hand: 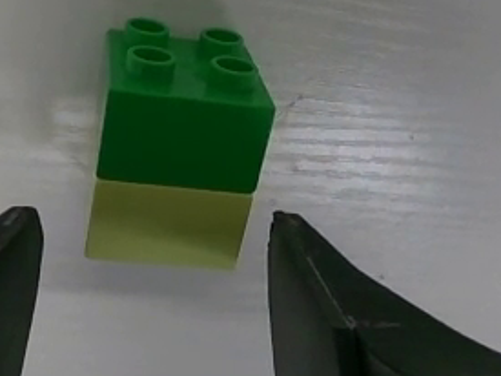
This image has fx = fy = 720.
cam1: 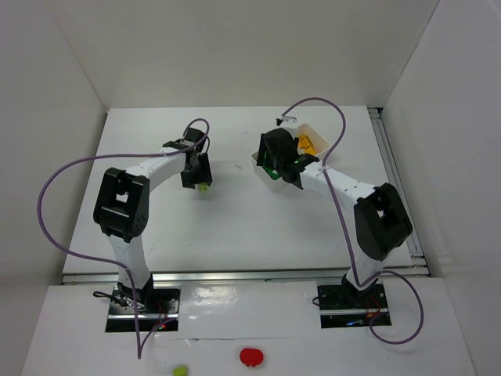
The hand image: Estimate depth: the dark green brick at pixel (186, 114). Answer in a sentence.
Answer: I'd say 5.0 inches.
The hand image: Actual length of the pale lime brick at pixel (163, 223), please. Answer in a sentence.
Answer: It's 1.2 inches long.
